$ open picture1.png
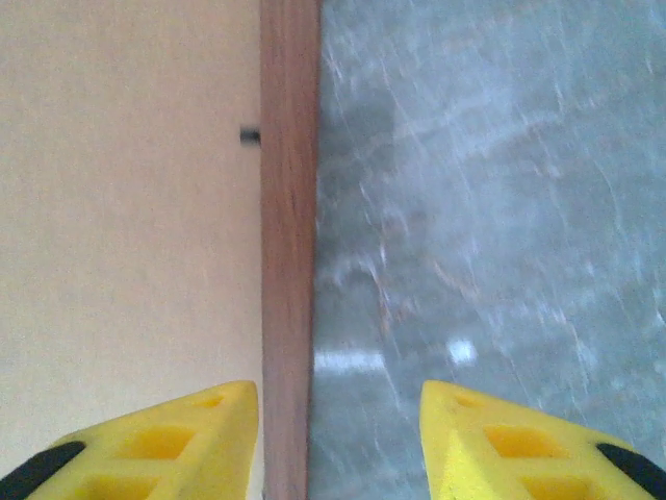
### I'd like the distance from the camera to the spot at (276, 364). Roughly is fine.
0.13 meters.

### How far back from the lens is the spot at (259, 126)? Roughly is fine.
0.12 meters.

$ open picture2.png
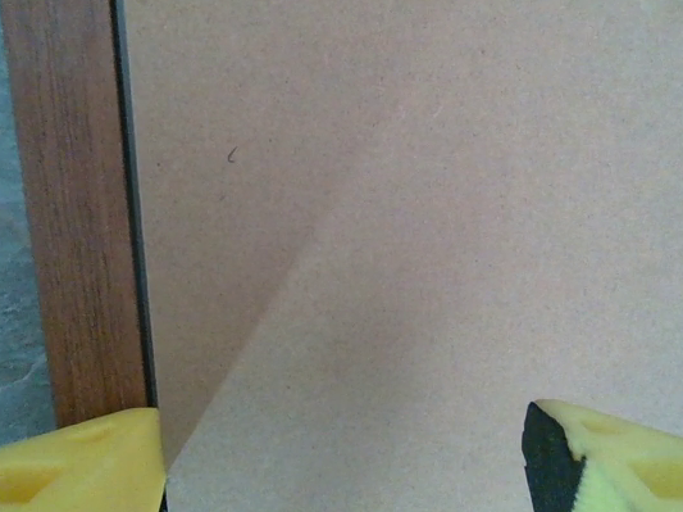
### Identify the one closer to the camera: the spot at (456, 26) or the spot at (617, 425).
The spot at (617, 425).

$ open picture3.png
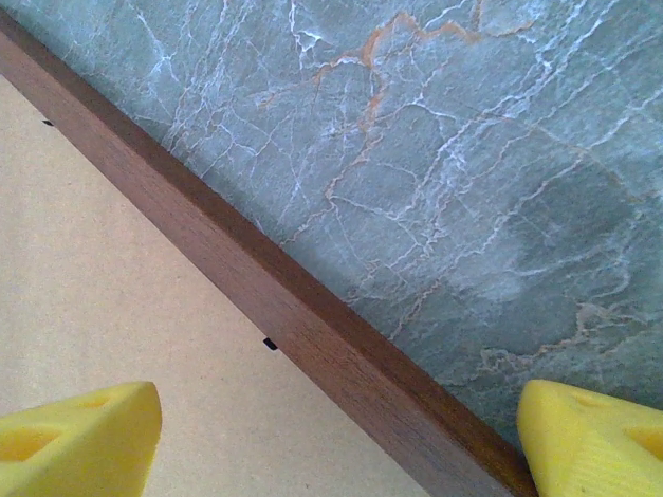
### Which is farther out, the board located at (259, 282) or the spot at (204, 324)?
The spot at (204, 324).

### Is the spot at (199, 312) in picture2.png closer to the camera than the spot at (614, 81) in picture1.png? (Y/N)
Y.

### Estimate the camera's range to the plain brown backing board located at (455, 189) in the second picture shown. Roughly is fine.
0.12 meters.

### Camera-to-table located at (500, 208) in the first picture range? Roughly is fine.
0.13 meters.

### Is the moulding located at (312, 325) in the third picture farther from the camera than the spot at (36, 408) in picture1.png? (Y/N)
N.

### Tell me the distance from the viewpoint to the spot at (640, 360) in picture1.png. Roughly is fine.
0.15 meters.

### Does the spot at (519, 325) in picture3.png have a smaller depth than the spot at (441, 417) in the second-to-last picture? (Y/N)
Y.

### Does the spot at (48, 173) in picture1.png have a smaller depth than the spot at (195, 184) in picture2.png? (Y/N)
N.

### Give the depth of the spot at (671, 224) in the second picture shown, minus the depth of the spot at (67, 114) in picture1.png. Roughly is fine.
0.02 meters.

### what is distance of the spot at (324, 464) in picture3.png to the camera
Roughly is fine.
0.12 meters.

